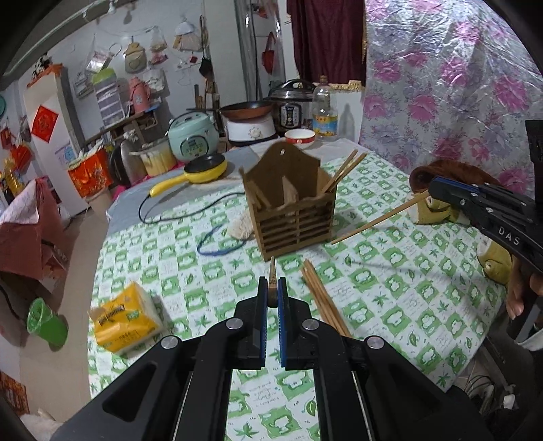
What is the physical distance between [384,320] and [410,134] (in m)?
0.655

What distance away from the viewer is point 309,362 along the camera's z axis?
0.215 feet

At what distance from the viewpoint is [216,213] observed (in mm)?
504

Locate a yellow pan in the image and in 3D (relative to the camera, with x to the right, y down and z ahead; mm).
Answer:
[203,167], at (-226, -208, 636)

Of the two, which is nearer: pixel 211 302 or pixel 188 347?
pixel 188 347

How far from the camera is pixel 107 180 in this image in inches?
52.55

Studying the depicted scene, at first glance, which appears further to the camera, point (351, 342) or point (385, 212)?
point (385, 212)

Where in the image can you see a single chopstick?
[272,271]

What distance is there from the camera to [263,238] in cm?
35.3

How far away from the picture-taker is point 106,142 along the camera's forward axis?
1380 millimetres

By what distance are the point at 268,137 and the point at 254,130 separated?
0.078 m

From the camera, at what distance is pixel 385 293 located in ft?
1.014

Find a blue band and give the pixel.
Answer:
(217,243)

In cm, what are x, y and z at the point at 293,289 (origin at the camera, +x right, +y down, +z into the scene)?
(3.5, 9.8, 34.1)

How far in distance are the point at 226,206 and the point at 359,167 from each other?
0.433 meters

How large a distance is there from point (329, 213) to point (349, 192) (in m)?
0.201

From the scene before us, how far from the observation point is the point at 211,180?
0.649 metres

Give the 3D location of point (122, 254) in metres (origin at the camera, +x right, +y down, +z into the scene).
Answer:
(-0.386, 0.060, 0.434)

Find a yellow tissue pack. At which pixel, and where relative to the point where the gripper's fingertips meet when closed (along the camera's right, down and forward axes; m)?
(125, 319), offset (-0.229, 0.103, 0.114)

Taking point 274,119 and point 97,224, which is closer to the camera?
point 274,119

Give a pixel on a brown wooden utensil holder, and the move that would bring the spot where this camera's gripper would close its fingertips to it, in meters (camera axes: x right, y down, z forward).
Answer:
[291,207], offset (0.030, -0.072, 0.194)

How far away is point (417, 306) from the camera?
0.277 m
